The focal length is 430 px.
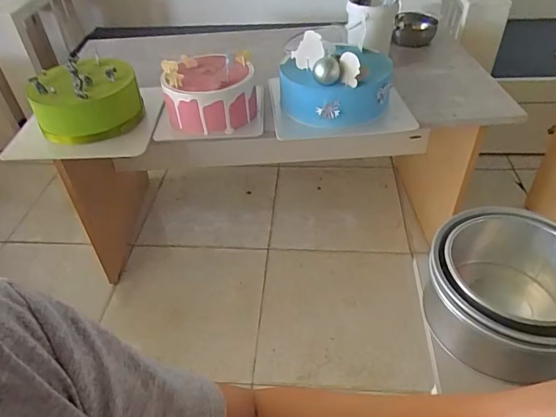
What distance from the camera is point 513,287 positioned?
551 millimetres

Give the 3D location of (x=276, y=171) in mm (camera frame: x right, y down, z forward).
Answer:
(-6, -131, 1539)

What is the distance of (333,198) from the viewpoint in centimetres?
142.4

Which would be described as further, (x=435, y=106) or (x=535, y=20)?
(x=535, y=20)

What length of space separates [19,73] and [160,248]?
75.6cm

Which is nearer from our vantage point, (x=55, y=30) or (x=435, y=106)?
(x=435, y=106)

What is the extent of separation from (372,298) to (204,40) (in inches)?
32.20

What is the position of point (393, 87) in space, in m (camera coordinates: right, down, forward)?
(0.220, -0.231, 0.822)

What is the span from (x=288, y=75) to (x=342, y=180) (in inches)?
28.34

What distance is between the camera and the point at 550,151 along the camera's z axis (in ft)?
4.18

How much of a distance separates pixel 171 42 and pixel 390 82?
68.1cm

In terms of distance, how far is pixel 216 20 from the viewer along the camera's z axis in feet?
5.66

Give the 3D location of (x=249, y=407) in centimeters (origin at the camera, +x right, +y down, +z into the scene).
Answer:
(-2.2, 15.5, 33.7)

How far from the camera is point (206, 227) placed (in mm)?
1295

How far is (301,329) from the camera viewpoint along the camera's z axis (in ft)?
3.60

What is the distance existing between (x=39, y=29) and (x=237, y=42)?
826 millimetres

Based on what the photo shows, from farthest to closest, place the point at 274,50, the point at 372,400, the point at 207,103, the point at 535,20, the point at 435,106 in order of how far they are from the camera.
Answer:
the point at 535,20, the point at 274,50, the point at 435,106, the point at 207,103, the point at 372,400

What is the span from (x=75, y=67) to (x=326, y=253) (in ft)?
2.53

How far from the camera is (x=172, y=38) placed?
47.21 inches

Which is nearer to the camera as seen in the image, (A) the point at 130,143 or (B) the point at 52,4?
(A) the point at 130,143

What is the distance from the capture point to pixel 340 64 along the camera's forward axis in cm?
75.9

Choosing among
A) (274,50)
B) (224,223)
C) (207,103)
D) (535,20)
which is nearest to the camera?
(207,103)

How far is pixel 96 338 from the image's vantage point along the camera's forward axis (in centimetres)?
26.1
